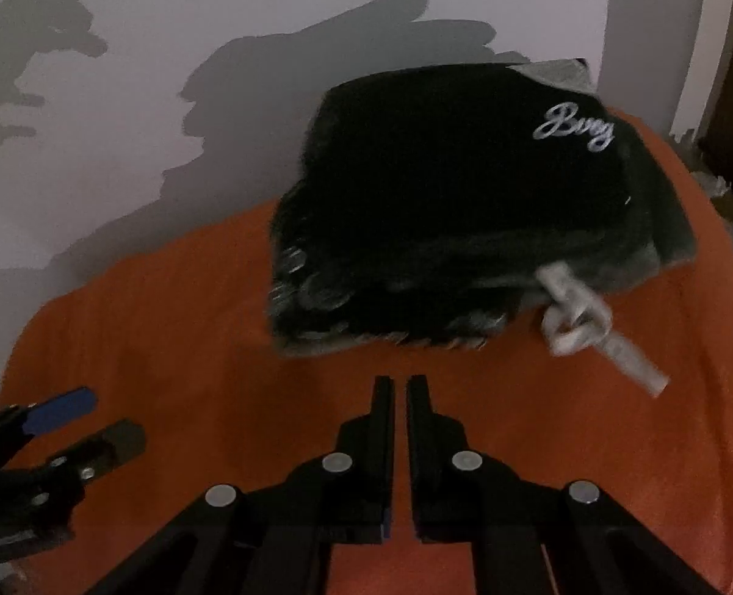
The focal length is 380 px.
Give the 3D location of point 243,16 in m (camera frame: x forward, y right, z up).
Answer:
(0.420, -0.193, 0.410)

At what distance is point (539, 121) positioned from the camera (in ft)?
0.881

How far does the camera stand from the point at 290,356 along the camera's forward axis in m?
0.456

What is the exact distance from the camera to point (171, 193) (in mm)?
718

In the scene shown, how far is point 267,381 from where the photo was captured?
454 mm

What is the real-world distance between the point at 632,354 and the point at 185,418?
0.567 m

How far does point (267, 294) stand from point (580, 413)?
41.6 centimetres

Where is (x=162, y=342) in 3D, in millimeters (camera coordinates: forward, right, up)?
(541, -330, -74)

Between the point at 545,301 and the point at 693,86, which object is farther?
the point at 693,86

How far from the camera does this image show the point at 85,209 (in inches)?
27.82

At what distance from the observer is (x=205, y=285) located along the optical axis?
1.845 ft

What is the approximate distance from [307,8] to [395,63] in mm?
171

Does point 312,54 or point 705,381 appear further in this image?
point 312,54

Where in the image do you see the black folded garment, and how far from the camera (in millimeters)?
(461, 182), 289 millimeters

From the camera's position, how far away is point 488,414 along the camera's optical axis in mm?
354

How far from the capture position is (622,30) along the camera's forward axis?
419 millimetres

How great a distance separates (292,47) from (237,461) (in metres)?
0.593
